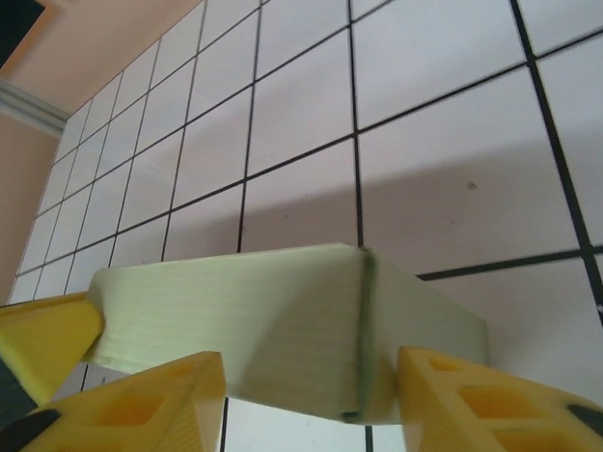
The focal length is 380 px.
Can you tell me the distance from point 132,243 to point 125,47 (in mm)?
381

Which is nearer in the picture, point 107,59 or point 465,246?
point 465,246

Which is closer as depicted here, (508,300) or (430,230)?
(508,300)

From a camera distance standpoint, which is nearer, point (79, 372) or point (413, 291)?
point (413, 291)

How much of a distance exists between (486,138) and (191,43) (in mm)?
392

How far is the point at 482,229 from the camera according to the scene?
17.6 cm

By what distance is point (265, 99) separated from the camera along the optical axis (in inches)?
12.64

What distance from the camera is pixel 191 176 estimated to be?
356mm

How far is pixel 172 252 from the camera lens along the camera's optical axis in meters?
0.333

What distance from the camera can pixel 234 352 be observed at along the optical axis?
0.107 meters

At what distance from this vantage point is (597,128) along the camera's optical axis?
161 millimetres

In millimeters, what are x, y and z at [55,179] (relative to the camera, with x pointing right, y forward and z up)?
(-410, 629, 77)

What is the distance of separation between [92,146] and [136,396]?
58.8 cm

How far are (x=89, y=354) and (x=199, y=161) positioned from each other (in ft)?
0.749

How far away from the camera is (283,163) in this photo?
28.0 centimetres

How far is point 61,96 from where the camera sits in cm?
70.4

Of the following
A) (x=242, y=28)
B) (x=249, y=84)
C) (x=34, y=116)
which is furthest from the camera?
(x=34, y=116)

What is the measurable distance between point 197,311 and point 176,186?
0.267m

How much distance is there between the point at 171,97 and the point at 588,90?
0.400m

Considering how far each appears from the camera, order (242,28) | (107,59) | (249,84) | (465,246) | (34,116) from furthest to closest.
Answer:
(34,116) > (107,59) > (242,28) > (249,84) > (465,246)

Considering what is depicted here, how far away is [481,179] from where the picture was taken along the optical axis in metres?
0.184

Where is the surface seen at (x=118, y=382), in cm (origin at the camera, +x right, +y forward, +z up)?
(-3.6, 7.4, -3.1)

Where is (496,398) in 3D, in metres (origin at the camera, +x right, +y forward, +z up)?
(0.036, 0.070, -0.032)
